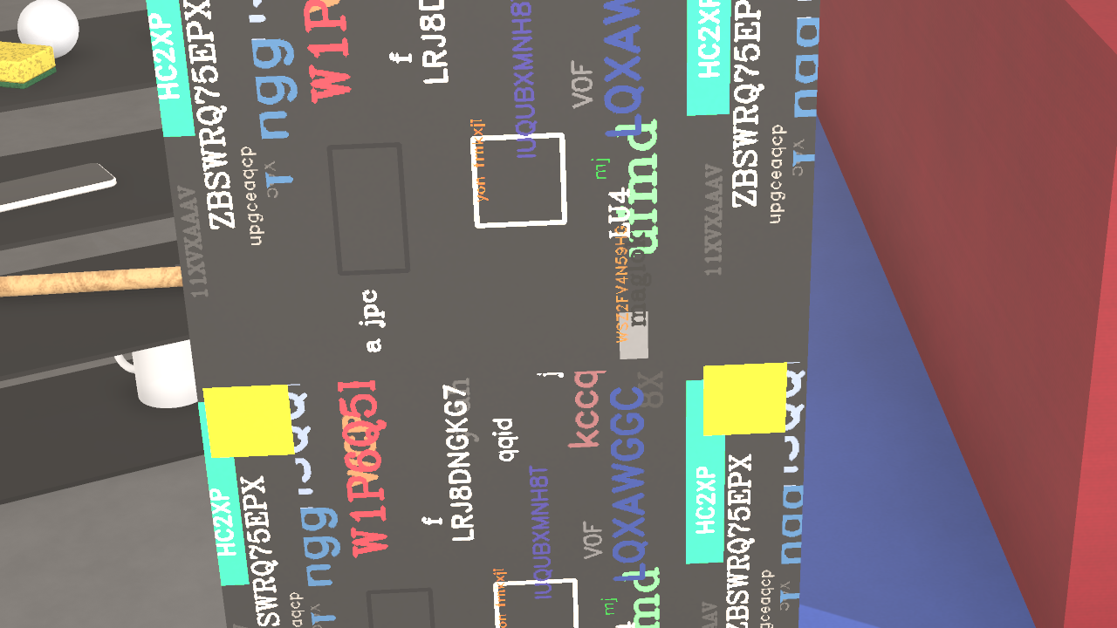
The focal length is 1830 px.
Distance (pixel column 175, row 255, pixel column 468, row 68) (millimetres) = 2125
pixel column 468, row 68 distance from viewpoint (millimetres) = 250
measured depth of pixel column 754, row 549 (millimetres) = 285
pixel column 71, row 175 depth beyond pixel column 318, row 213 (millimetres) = 1878
